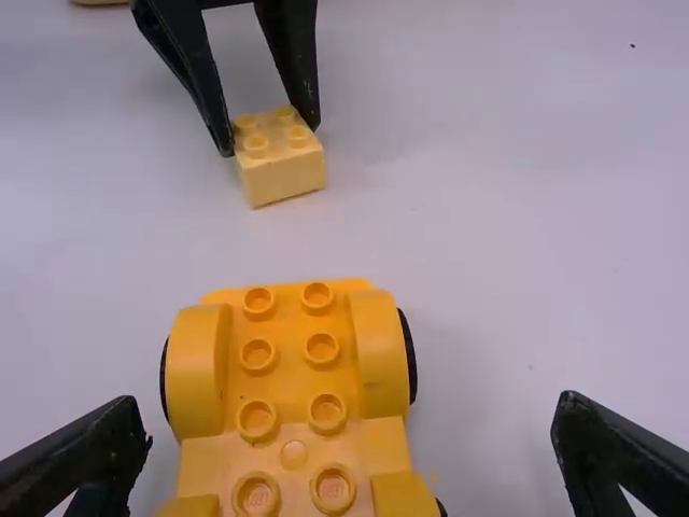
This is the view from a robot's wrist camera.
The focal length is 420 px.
For alignment with the yellow block at pixel (278, 153), the direction of travel is left.
Projected onto the approach axis, the distance from the fingertips to the yellow block at pixel (278, 153) comes to 9.3cm.
